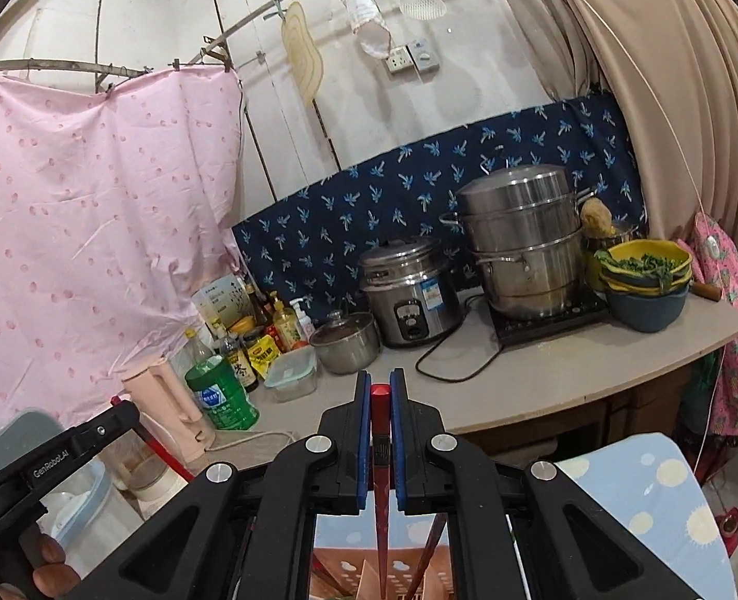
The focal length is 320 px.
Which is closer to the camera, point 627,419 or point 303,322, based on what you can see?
point 627,419

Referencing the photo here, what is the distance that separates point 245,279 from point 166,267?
391mm

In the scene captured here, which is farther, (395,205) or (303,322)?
(303,322)

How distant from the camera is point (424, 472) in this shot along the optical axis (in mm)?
70

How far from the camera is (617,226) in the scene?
678 millimetres

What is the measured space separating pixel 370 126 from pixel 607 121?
0.809 metres

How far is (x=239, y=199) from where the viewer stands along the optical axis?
46.35 inches

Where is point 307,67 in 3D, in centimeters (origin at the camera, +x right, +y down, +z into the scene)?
(-18.7, -68.1, 75.0)

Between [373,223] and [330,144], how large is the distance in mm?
351

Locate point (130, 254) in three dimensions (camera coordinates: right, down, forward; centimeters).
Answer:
(-66.6, -12.6, 71.0)

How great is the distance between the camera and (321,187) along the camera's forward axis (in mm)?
1014

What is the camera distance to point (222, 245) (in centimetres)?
108.2

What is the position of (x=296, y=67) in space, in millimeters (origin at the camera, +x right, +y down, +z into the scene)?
(-240, -740, 809)

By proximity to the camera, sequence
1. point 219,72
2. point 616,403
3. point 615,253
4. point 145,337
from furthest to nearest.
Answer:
point 219,72 > point 145,337 > point 615,253 > point 616,403

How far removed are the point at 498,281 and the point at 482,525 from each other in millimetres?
680

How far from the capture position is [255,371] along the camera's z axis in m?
0.966

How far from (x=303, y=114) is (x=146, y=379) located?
1012mm

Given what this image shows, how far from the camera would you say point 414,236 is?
0.912 metres

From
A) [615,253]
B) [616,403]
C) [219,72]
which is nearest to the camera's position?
[616,403]

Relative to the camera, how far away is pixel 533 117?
776 mm

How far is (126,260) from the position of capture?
69.2 centimetres

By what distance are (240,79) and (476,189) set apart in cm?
109.1

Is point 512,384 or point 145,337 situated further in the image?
point 145,337
